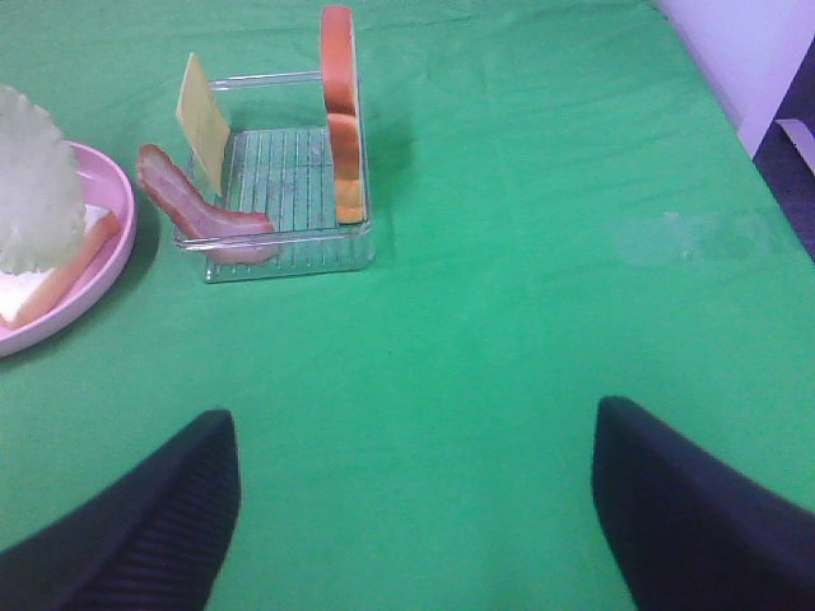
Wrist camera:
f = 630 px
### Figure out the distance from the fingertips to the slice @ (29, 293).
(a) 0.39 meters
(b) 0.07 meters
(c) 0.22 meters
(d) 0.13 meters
(a) 0.39 meters

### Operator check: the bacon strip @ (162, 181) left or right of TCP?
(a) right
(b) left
(b) left

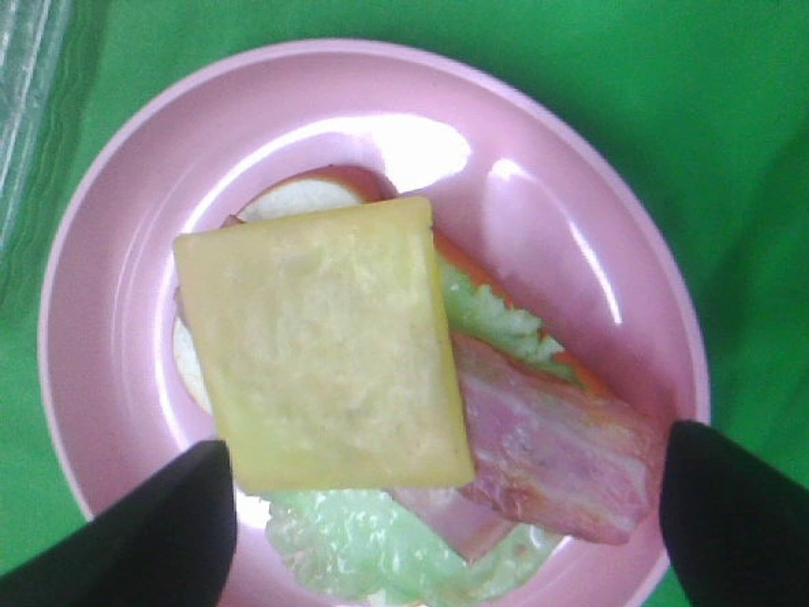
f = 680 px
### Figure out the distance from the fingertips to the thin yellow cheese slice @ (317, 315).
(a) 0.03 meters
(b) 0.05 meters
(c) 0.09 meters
(c) 0.09 meters

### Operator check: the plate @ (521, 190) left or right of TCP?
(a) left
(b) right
(b) right

